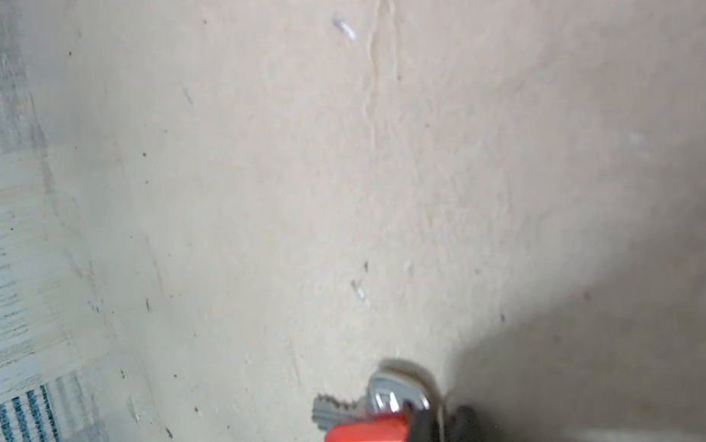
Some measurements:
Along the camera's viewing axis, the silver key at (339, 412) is 14 centimeters out.
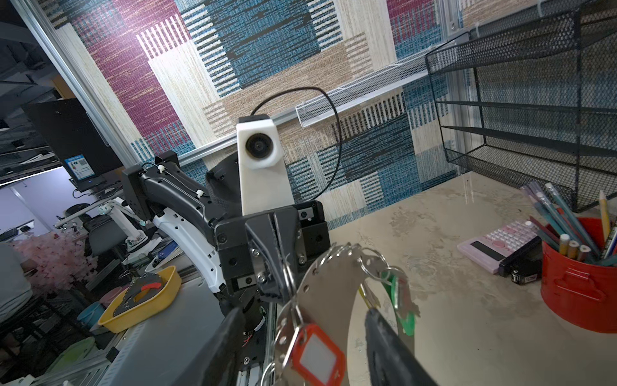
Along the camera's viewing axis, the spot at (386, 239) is 61 centimeters out.
